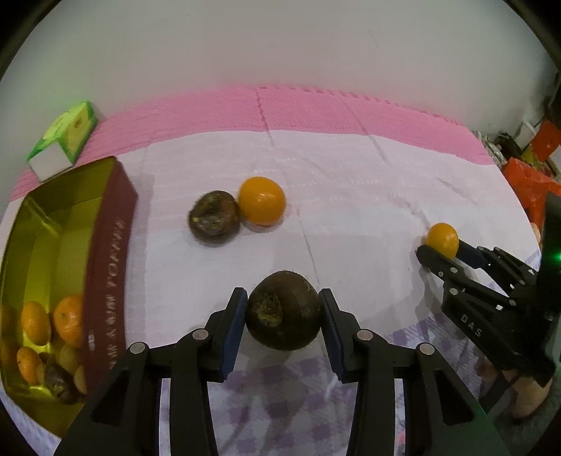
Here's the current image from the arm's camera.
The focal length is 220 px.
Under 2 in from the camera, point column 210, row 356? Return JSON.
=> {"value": false}
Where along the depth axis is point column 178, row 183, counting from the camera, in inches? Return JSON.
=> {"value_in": 7.5}
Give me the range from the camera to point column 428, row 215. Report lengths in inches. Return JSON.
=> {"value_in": 8.1}
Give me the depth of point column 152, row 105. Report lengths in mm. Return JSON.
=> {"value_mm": 267}
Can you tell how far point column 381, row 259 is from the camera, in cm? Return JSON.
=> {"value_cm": 17.3}
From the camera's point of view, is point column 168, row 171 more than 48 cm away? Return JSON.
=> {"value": false}
